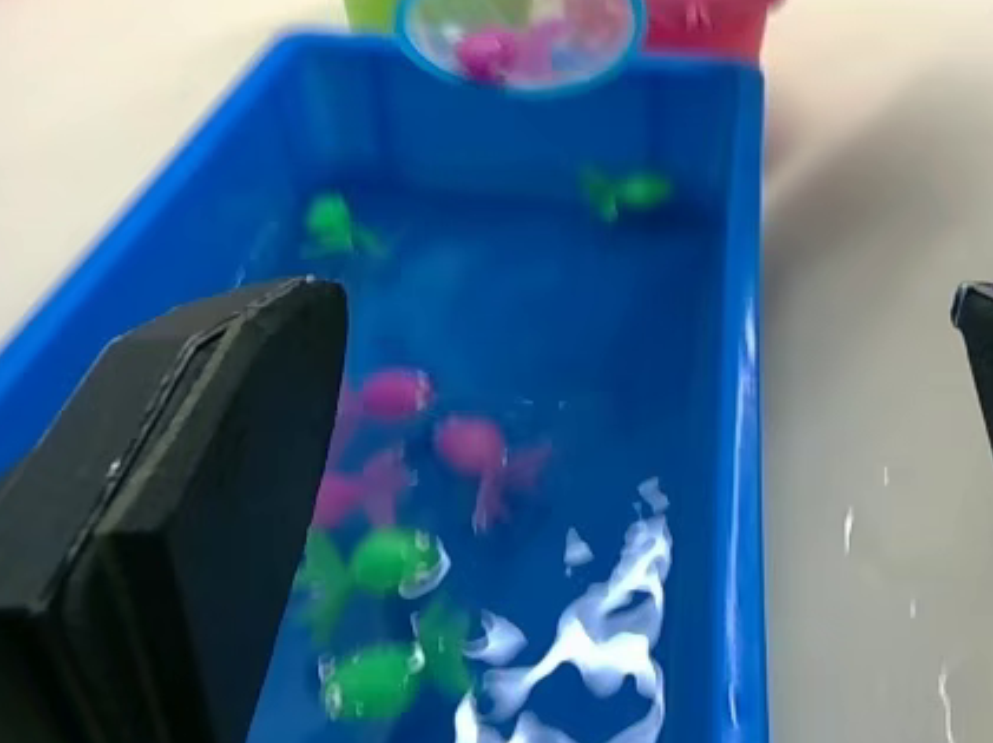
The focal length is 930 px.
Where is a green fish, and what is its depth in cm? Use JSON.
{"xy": [640, 189], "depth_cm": 37.4}
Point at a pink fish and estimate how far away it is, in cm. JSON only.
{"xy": [468, 442], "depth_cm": 28.3}
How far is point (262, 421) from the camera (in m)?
0.074
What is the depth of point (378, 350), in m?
0.324
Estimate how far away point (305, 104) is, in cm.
36.9
